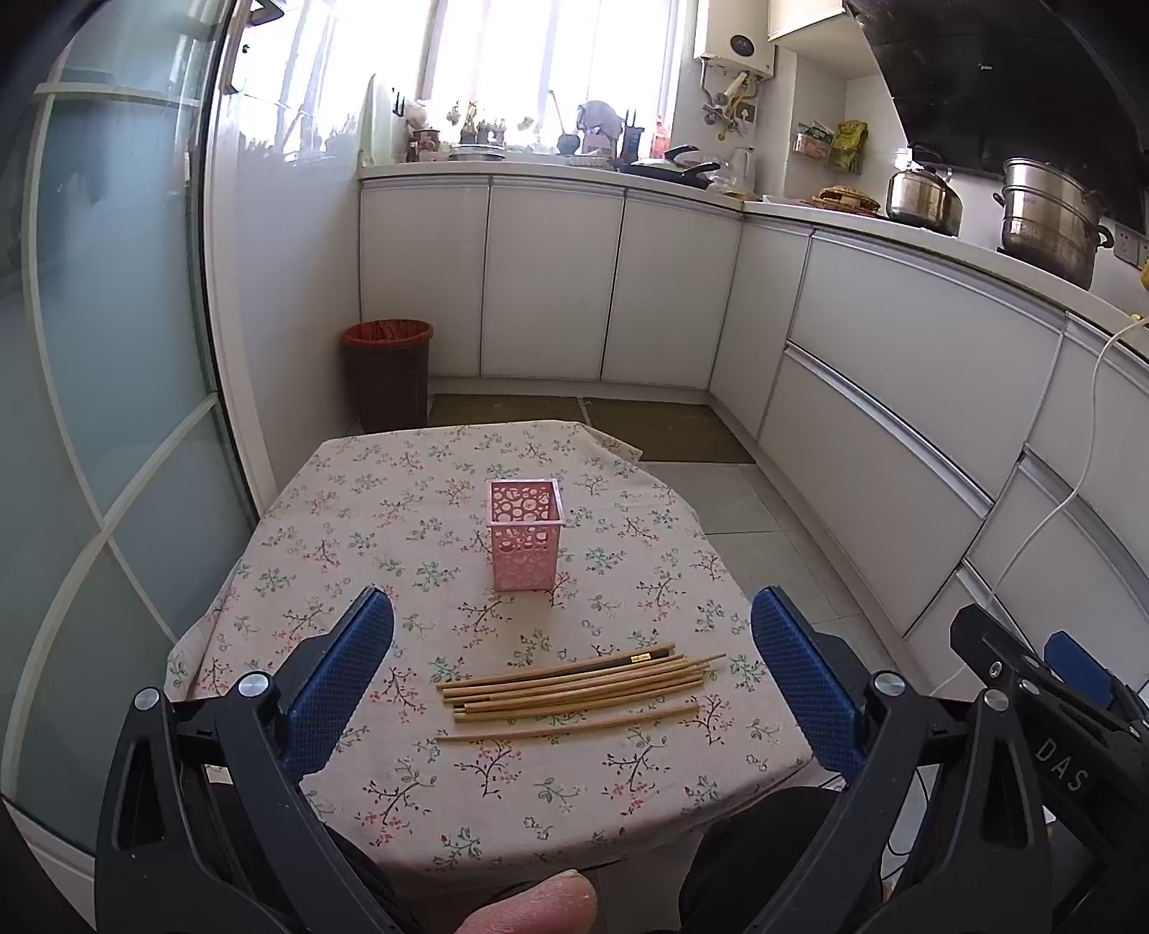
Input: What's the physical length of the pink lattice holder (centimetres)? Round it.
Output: about 12 cm
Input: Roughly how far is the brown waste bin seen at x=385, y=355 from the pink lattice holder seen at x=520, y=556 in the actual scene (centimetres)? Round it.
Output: about 83 cm
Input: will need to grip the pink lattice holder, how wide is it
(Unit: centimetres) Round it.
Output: about 7 cm
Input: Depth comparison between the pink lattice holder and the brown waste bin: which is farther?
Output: the brown waste bin
